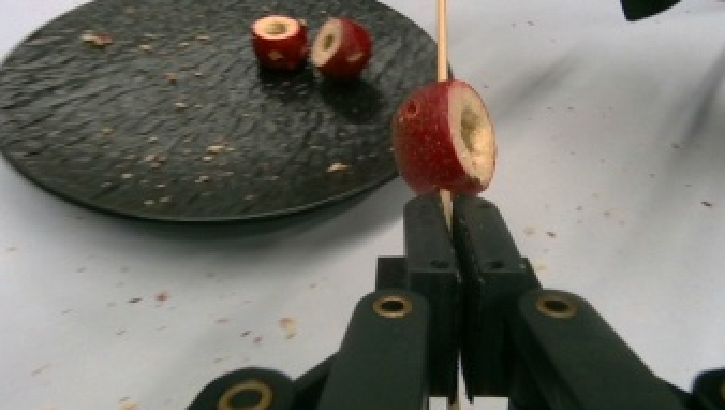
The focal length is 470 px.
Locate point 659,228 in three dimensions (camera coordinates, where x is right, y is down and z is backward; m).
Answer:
(0.136, 0.011, -0.202)

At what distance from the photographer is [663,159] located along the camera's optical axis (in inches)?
9.29

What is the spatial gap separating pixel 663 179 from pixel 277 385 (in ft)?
0.774

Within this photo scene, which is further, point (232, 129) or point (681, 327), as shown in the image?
point (232, 129)

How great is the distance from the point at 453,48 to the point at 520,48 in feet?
0.157

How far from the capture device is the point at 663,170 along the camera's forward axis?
0.756 feet

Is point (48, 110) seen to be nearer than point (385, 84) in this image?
Yes

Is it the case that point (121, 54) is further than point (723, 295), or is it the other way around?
point (121, 54)

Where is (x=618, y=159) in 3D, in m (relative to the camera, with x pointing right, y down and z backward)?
(0.135, -0.024, -0.234)

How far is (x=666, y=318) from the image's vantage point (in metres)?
0.170

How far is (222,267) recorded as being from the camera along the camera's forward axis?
0.179 metres

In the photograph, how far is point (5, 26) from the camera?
0.286 meters

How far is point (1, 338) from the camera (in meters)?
0.157

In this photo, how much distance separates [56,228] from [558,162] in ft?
0.734

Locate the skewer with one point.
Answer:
(440, 13)

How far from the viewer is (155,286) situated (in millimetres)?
172

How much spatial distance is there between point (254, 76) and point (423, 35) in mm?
97

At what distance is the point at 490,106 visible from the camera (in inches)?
10.28
